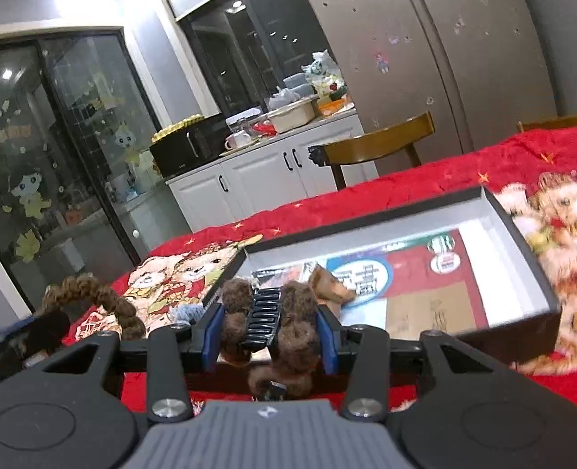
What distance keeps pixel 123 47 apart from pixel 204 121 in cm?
107.5

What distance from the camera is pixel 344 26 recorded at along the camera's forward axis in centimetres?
117.2

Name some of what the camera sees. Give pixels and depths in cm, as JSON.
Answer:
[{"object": "tan clip", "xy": [328, 289], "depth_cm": 30.4}]

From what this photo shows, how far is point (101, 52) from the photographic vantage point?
1917mm

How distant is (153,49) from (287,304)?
106.74 inches

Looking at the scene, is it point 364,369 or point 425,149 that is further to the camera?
point 425,149

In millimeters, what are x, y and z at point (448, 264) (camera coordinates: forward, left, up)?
(297, -155, -29)

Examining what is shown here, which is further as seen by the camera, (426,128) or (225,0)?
(225,0)

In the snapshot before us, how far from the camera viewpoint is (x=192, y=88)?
2.243m

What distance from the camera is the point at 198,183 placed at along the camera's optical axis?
2133 millimetres

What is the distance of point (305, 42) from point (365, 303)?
214.5 centimetres

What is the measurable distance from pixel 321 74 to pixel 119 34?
1.688 m

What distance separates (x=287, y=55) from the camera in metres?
2.054

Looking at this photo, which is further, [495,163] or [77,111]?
[77,111]

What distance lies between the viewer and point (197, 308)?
323mm

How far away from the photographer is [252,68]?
7.150 ft

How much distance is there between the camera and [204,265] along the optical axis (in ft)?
1.851

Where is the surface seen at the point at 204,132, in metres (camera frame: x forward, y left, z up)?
(2.030, 0.533, 0.653)
